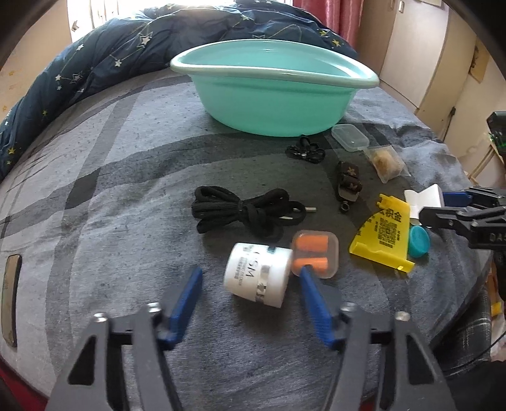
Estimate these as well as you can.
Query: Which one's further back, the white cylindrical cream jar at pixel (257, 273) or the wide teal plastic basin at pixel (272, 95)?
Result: The wide teal plastic basin.
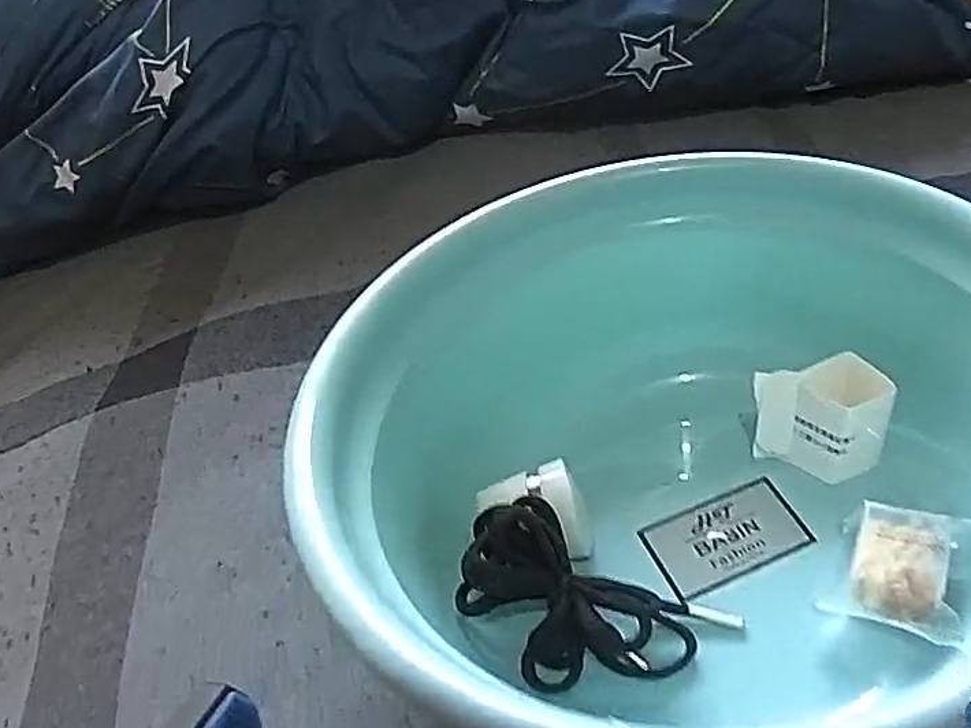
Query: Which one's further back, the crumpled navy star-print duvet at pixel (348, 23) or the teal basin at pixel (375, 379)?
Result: The crumpled navy star-print duvet.
